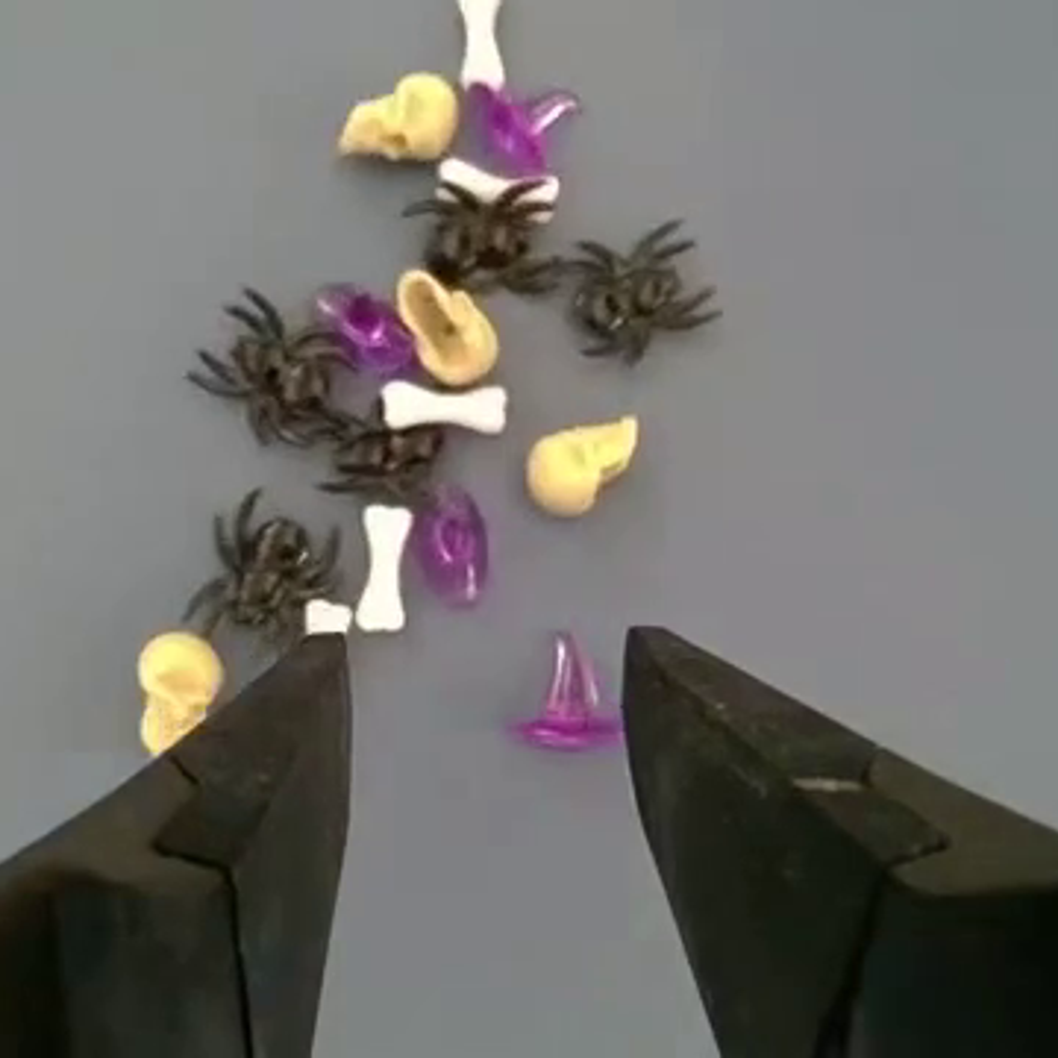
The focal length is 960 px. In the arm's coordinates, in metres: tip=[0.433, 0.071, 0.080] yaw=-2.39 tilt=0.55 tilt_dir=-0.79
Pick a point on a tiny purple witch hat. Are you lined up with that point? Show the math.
Tiny purple witch hat: pixel (565, 730)
Spot straight below the gripper: (454, 707)
Error right in the picture ≈ 0.021 m
Error up in the picture ≈ -0.005 m
Picture right, in the arm's axes = (cos(yaw), sin(yaw)) = (cos(-2.39), sin(-2.39)) = (-0.731, -0.683)
Picture up, in the arm's axes = (-sin(yaw), cos(yaw)) = (0.683, -0.731)
Move = error right × picture right + error up × picture up = 0.021 × (-0.731, -0.683) + (-0.005) × (0.683, -0.731) = (-0.019, -0.011) m
Target = tip + move = (0.433, 0.071) + (-0.019, -0.011) = (0.414, 0.060) m
Distance to move = √((-0.019)² + (-0.011)²) = 0.022 m
Lined up (within 0.02 m)? 0.022 ≥ 0.02, so no
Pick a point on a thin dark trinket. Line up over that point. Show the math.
Thin dark trinket: pixel (633, 304)
Spot straight below the gripper: (454, 707)
Error right in the picture ≈ 0.038 m
Error up in the picture ≈ 0.081 m
Picture right, in the arm's axes = (cos(yaw), sin(yaw)) = (cos(-2.39), sin(-2.39)) = (-0.731, -0.683)
Picture up, in the arm's axes = (-sin(yaw), cos(yaw)) = (0.683, -0.731)
Move = error right × picture right + error up × picture up = 0.038 × (-0.731, -0.683) + 0.081 × (0.683, -0.731) = (0.028, -0.085) m
Target = tip + move = (0.433, 0.071) + (0.028, -0.085) = (0.461, -0.014) m
Distance to move = √(0.028² + (-0.085)²) = 0.089 m
Already lined up (within 0.02 m)? 0.089 ≥ 0.02, so no
